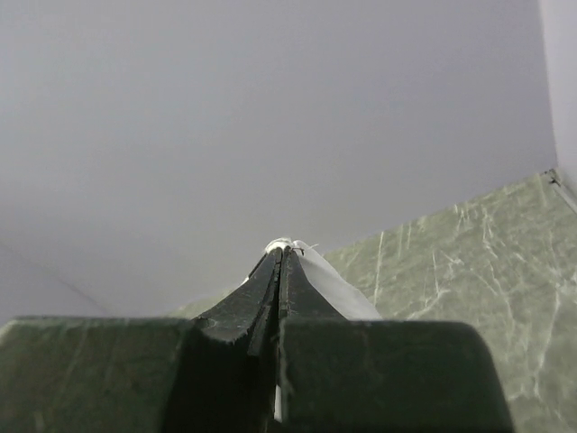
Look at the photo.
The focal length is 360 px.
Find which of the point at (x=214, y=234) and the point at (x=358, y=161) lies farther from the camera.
the point at (x=214, y=234)
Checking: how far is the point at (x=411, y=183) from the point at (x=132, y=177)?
about 571 millimetres
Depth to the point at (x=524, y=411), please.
about 453 millimetres
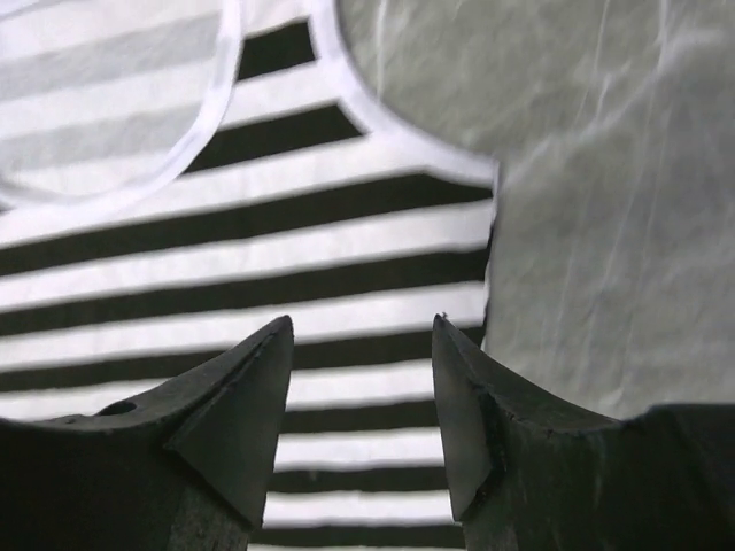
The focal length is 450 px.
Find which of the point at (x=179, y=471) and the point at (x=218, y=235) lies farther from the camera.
the point at (x=218, y=235)
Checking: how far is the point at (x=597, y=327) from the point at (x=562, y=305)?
about 19 millimetres
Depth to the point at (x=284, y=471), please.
about 265 millimetres
